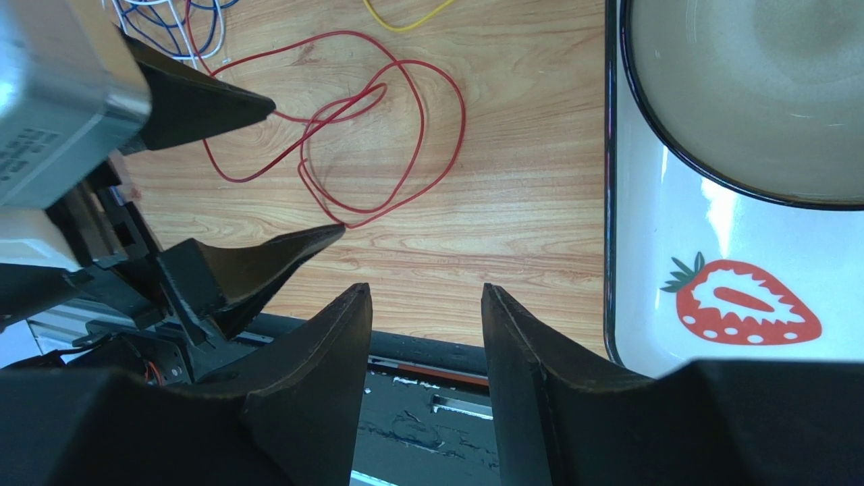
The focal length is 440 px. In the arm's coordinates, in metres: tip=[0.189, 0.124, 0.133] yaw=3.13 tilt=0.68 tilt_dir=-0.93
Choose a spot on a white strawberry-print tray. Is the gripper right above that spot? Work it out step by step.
White strawberry-print tray: pixel (736, 268)
Where the gripper would land: (520, 204)
Gap right in the picture ≈ 0.109 m
Gap up in the picture ≈ -0.019 m
Picture right, in the arm's axes = (cos(yaw), sin(yaw)) = (cos(3.13), sin(3.13)) = (-1.000, 0.012)
Picture up, in the arm's axes = (-sin(yaw), cos(yaw)) = (-0.012, -1.000)
Move = gap right × picture right + gap up × picture up = 0.109 × (-1.000, 0.012) + (-0.019) × (-0.012, -1.000) = (-0.109, 0.020) m
Goal = tip + move = (0.189, 0.124) + (-0.109, 0.020) = (0.080, 0.144) m
Distance to move = √((-0.109)² + 0.020²) = 0.111 m
Lined up (within 0.02 m)? 0.111 ≥ 0.02, so no
